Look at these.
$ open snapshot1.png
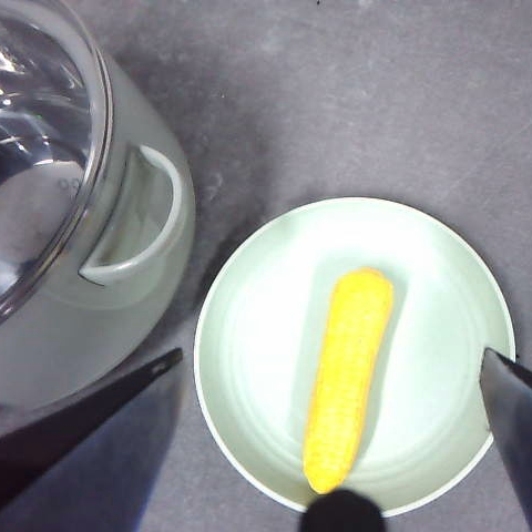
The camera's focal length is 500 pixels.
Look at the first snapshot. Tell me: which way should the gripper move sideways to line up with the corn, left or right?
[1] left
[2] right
2
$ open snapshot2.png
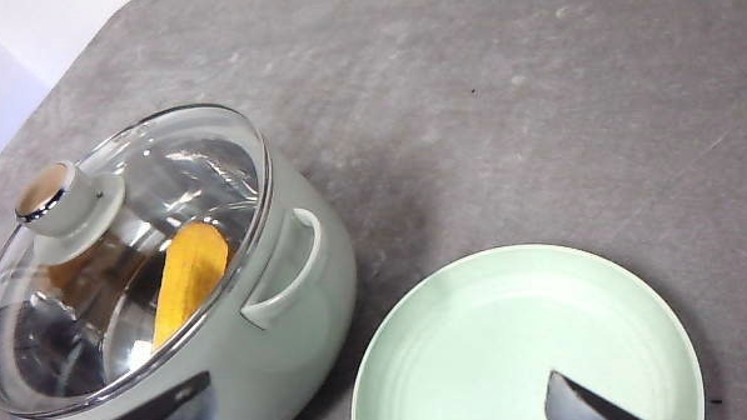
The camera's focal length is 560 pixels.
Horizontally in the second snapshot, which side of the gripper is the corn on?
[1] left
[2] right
1
